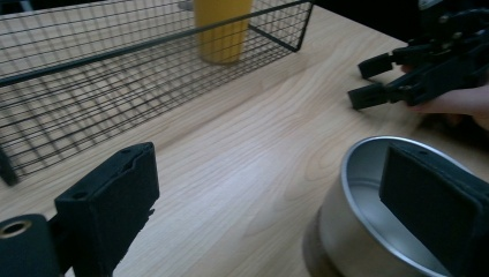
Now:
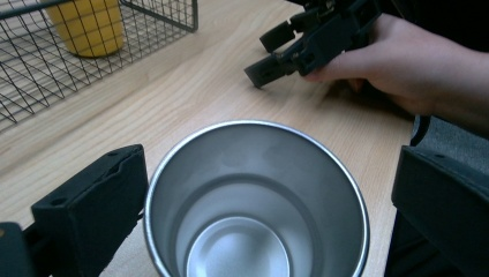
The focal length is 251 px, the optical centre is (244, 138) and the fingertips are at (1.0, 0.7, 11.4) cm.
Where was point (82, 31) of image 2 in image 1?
[220, 48]
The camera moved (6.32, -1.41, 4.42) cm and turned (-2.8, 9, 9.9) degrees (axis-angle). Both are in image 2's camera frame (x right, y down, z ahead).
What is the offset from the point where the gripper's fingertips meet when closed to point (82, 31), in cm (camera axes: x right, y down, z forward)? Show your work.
Same point in image 1: (220, 48)
Lens distortion: small
With the camera's turn undone = (220, 48) rotated by (2.8, -9, -9.9) degrees = (161, 40)
Disparity in x = 161 - 82 = 79 px
Pixels from centre = 161 - 244 = -83 px
Depth = (focal length · move right - pixels from centre · move ahead) / disparity = (251 · 6.32 - (-83) · 4.42) / 79 = (1586.32 - (-366.86)) / 79 = 1953.18 / 79 = 24.7 cm
Right of the camera ≈ -16.1 cm
Down from the camera ≈ -10.7 cm
From the fingertips = (right, down, depth) - fingertips = (-16.1, -10.7, 24.7) - (1.0, 0.7, 11.4) = (-17.1, -11.4, 13.3) cm
Between the fingers? no
